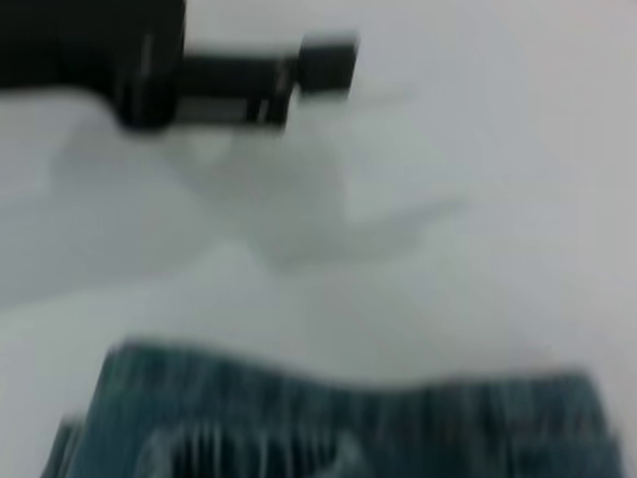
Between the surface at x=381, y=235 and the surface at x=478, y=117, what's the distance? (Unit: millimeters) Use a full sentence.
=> A string stretched from the surface at x=381, y=235 to the surface at x=478, y=117 would measure 73 millimeters.
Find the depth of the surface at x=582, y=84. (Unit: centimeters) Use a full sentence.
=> Seen from the camera, the surface at x=582, y=84 lies at a depth of 44.6 centimeters.
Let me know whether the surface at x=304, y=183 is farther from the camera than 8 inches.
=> Yes
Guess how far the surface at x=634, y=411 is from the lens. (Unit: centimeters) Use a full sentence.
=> In this image, the depth of the surface at x=634, y=411 is roughly 36.2 centimeters.
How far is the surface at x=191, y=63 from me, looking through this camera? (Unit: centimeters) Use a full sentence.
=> The camera is separated from the surface at x=191, y=63 by 32.3 centimeters.
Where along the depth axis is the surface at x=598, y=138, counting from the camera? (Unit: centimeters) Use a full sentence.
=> In camera coordinates, the surface at x=598, y=138 has a depth of 42.8 centimeters.
